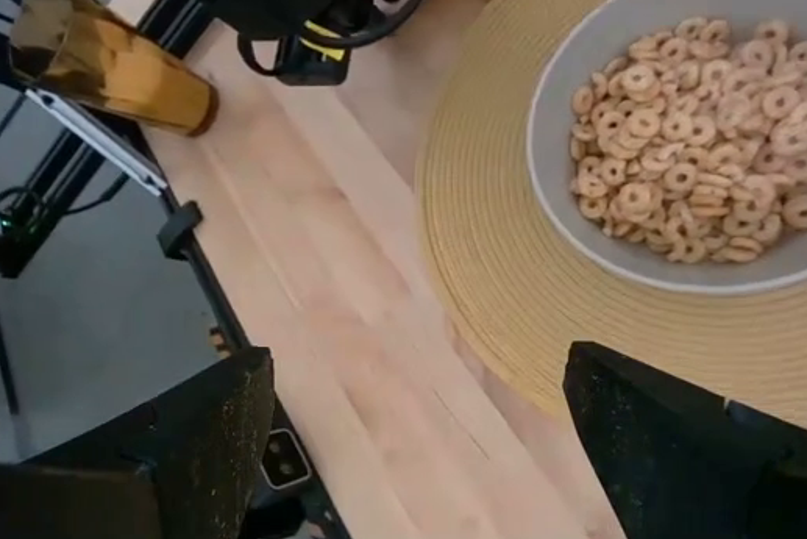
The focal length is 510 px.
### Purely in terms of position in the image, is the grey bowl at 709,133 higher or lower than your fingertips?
The grey bowl at 709,133 is higher in the image.

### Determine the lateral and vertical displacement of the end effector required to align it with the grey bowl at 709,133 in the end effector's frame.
You'd move 15.7cm to the right and 3.0cm up.

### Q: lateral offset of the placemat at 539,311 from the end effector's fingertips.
About 9.4cm to the right, I think.

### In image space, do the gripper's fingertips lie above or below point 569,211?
In the image, the gripper's fingertips are below point 569,211.

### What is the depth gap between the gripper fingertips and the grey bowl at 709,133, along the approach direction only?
The grey bowl at 709,133: 16.8cm.

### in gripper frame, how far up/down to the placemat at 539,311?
The gripper should go 8.8cm down.

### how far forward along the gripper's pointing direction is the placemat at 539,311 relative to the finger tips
20.7cm more.

